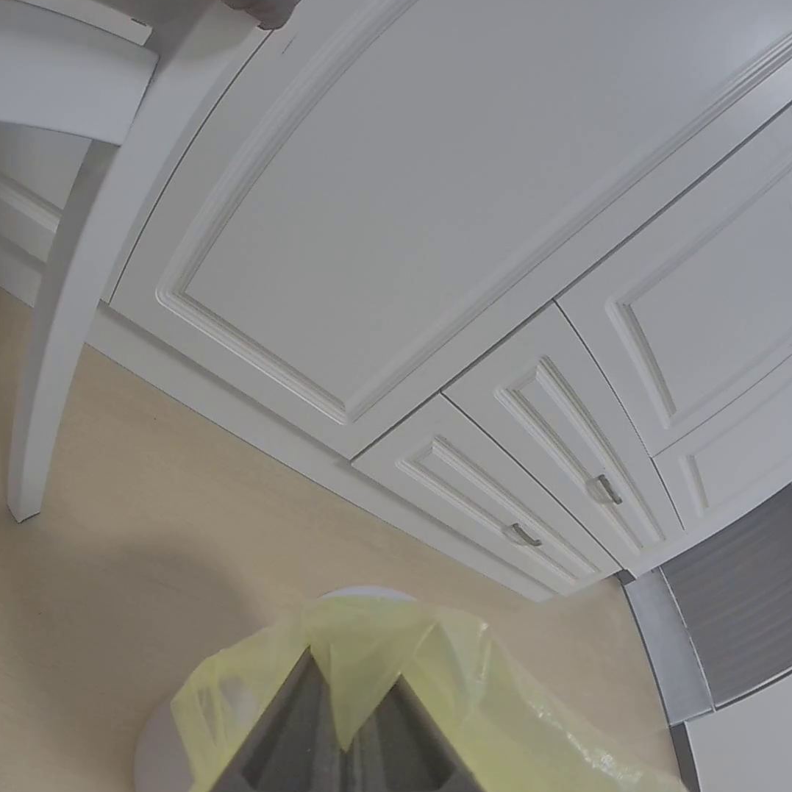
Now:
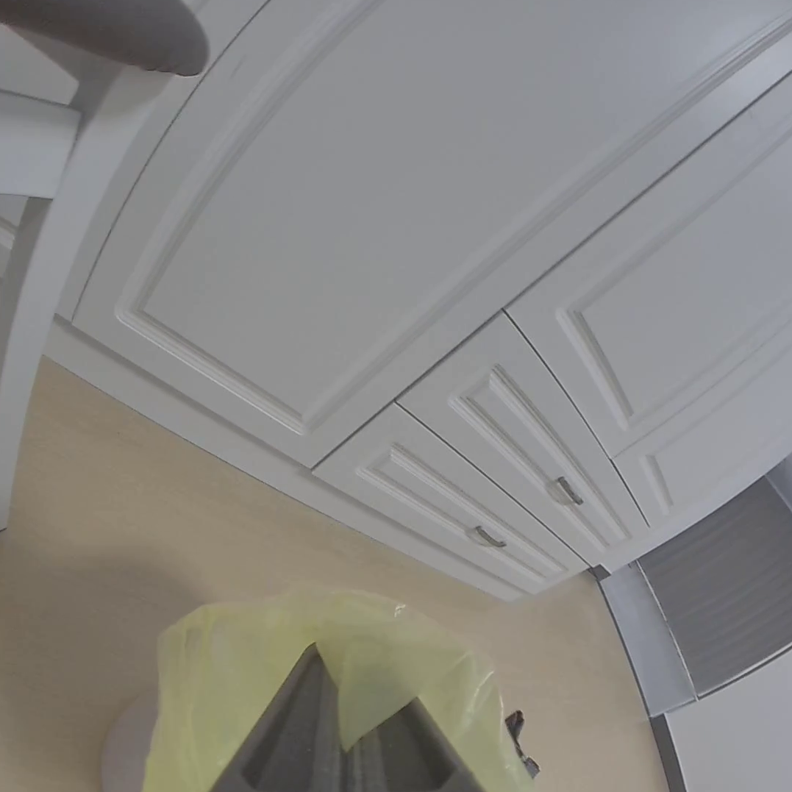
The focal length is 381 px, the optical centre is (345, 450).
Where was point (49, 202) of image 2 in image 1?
[116, 149]
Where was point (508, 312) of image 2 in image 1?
[558, 303]
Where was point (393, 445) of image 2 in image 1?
[436, 437]
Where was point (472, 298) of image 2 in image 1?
[524, 287]
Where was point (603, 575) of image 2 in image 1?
[628, 580]
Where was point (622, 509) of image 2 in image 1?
[658, 510]
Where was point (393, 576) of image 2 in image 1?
[427, 573]
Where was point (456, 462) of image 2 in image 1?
[498, 457]
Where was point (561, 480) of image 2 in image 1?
[601, 478]
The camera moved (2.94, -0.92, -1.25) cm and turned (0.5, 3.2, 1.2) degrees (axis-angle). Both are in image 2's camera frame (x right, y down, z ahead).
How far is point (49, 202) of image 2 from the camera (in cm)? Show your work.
In image 1: (116, 149)
Lens distortion: too large to triangulate
Estimated depth ~ 12.0 cm
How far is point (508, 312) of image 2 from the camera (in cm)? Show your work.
In image 1: (558, 303)
Lens distortion: too large to triangulate
Estimated depth ~ 42.1 cm
